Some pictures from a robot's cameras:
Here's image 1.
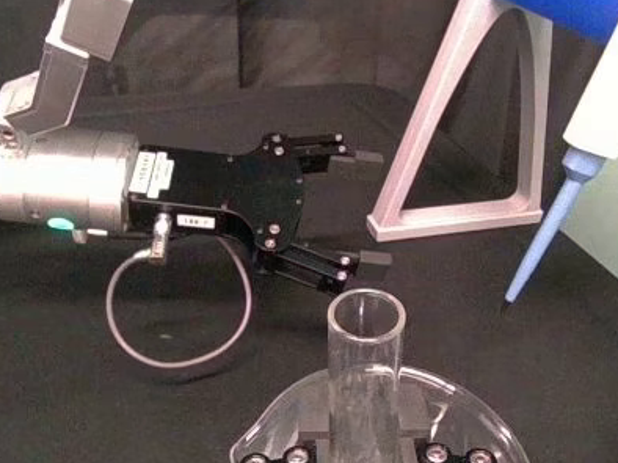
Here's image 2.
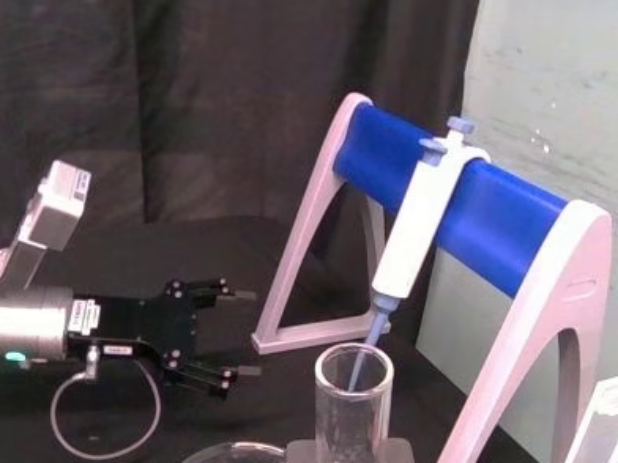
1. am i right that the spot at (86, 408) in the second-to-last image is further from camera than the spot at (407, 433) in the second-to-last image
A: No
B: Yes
B
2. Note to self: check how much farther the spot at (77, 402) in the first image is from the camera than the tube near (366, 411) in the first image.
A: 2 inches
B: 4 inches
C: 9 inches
C
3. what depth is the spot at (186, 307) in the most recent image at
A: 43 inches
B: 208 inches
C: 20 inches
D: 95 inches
C
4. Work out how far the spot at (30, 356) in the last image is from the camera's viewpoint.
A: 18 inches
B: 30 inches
A
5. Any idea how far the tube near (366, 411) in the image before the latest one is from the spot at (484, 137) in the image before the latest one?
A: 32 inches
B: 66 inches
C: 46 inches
A
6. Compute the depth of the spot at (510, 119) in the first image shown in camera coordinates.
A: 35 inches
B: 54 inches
A
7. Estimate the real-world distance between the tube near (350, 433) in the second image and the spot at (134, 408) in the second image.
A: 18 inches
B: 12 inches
A
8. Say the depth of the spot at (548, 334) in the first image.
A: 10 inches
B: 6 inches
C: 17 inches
C
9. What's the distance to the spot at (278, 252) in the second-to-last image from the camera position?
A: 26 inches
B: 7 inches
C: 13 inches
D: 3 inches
C
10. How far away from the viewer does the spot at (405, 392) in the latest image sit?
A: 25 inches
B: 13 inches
A
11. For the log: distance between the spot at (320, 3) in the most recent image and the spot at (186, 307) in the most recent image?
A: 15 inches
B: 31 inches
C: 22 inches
C
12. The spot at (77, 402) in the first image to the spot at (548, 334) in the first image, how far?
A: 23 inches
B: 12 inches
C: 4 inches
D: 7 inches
B
